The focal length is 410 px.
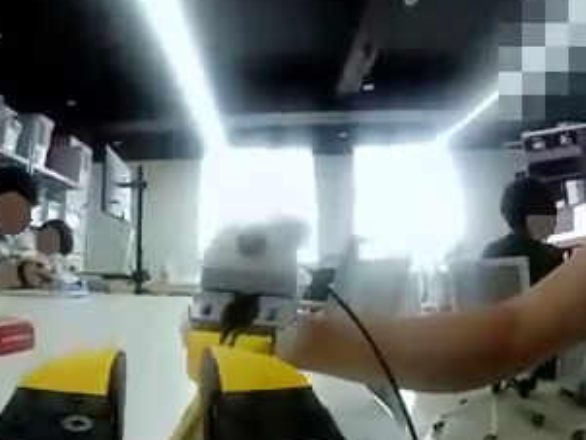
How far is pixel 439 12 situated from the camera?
9.526 feet

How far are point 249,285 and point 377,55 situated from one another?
370.6 centimetres

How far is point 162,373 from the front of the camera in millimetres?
562

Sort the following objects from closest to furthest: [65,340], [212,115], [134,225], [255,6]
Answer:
[65,340] → [134,225] → [255,6] → [212,115]

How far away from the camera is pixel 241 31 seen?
314.8 cm

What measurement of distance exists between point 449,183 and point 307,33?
284.0cm

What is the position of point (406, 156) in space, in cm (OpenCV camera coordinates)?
(149.7, -77.0, 514.7)

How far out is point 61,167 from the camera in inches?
159.13

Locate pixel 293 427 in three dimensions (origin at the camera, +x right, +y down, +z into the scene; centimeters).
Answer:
(0.3, 4.5, 8.2)

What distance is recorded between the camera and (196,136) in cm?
501.1

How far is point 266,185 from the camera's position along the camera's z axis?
16.376 ft

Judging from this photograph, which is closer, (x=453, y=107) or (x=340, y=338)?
(x=340, y=338)

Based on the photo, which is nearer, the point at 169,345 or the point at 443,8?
the point at 169,345

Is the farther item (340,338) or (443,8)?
(443,8)

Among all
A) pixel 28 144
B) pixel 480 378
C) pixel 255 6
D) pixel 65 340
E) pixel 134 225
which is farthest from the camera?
pixel 28 144

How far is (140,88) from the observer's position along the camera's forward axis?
3874 millimetres

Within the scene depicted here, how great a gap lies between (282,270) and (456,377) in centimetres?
22.7

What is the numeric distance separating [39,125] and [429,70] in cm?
405.7

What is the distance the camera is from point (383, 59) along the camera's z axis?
3.654 metres

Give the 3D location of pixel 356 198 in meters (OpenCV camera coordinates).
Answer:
(0.783, -0.244, 5.026)

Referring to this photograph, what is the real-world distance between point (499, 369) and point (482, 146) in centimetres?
540.8

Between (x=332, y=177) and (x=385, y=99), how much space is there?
45.89 inches

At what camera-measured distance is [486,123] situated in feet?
15.908
